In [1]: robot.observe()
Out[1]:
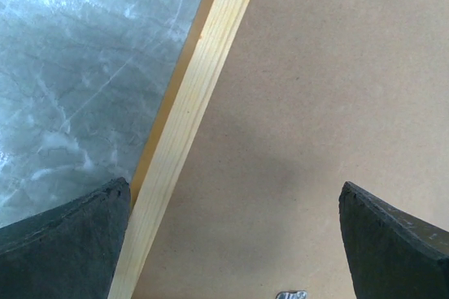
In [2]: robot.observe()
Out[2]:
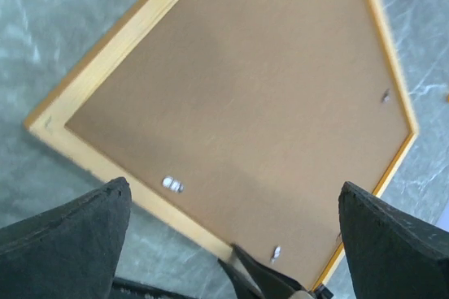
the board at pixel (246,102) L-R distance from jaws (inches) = right by 0.1
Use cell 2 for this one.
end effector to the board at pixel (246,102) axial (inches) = 6.1
